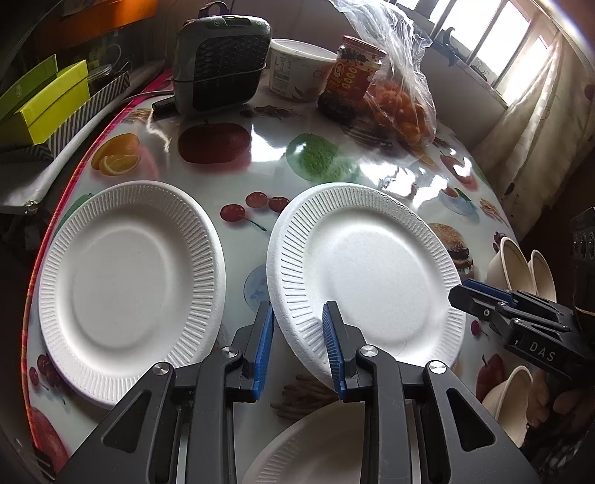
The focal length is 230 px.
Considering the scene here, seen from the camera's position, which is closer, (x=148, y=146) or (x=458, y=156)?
(x=148, y=146)

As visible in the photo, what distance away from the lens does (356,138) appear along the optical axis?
0.292 m

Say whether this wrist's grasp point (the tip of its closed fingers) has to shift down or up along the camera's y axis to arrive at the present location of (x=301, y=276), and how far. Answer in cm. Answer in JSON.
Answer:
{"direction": "up", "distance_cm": 1.9}

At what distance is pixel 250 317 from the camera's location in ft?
0.494

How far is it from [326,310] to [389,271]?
0.080 meters

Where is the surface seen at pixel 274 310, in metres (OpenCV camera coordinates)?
(-0.011, 0.032, 0.118)

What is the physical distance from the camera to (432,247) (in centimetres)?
18.5

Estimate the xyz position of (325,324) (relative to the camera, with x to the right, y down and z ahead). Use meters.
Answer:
(0.015, 0.038, 0.111)

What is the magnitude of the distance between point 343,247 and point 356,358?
99 millimetres

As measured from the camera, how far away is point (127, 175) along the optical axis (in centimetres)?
17.4

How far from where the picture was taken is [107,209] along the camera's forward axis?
143 millimetres

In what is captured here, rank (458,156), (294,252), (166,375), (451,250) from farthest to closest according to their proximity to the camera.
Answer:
1. (458,156)
2. (451,250)
3. (294,252)
4. (166,375)

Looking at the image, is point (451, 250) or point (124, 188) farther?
point (451, 250)

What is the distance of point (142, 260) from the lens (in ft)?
0.459

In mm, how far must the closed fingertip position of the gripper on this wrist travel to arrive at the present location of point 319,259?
38

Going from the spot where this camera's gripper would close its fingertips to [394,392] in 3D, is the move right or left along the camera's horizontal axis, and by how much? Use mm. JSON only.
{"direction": "right", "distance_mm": 30}

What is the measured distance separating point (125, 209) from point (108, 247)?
35 mm

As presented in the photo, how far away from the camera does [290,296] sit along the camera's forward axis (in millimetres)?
123

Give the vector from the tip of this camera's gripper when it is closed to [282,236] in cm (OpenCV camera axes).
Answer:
(-0.8, -4.2, 0.5)

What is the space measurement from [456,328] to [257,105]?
13.83 inches

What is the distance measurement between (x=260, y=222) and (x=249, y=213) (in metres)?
0.012

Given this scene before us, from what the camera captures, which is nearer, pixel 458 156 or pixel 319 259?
pixel 319 259

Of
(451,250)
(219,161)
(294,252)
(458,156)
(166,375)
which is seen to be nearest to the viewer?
(166,375)

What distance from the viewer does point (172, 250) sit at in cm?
14.8

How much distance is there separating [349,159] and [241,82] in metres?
0.167

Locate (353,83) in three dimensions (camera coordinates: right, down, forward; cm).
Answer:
(8.0, -23.0, 24.8)

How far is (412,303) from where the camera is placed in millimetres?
158
